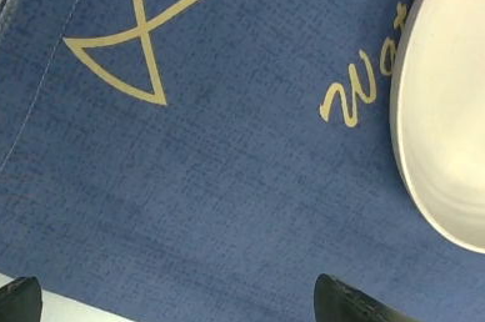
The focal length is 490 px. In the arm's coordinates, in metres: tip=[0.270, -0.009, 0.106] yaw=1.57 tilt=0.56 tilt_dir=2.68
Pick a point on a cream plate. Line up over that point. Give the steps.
Cream plate: at (479, 86)
Going straight down, the gripper lands at: (127, 200)
Error right in the picture ≈ 0.181 m
Error up in the picture ≈ 0.046 m
Picture right, in the arm's axes = (cos(yaw), sin(yaw)) = (cos(1.57), sin(1.57)) = (0.001, 1.000)
Picture up, in the arm's axes = (-sin(yaw), cos(yaw)) = (-1.000, 0.001)
Move = error right × picture right + error up × picture up = 0.181 × (0.001, 1.000) + 0.046 × (-1.000, 0.001) = (-0.046, 0.181) m
Target = tip + move = (0.270, -0.009) + (-0.046, 0.181) = (0.224, 0.172) m
Distance to move = √((-0.046)² + 0.181²) = 0.187 m
Lined up to begin with (within 0.02 m)? 0.187 ≥ 0.02, so no
